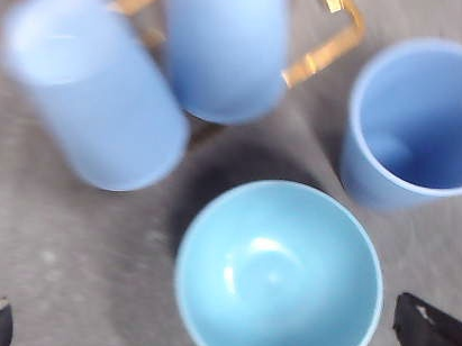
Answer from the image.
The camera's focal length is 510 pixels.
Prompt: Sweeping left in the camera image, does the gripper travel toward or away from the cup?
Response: toward

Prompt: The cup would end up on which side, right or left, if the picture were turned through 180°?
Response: right

